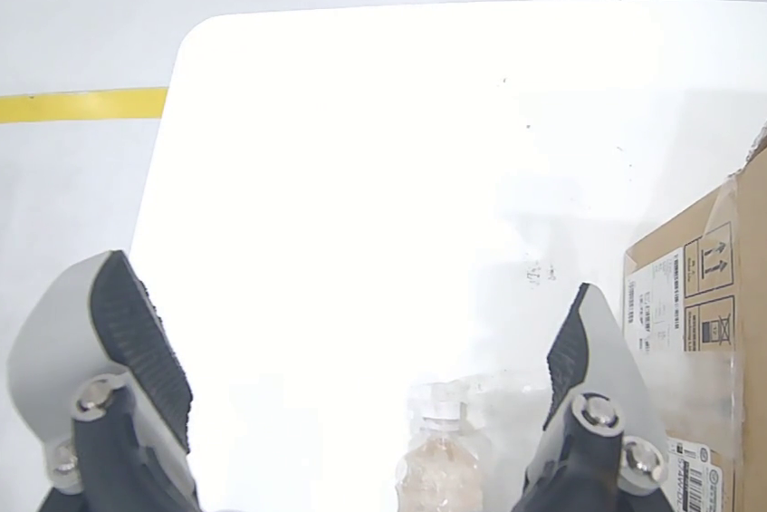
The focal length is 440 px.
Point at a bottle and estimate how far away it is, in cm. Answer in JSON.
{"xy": [440, 483], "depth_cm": 32.1}
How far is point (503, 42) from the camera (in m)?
0.441
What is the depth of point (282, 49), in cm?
48.5
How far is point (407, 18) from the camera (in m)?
0.469
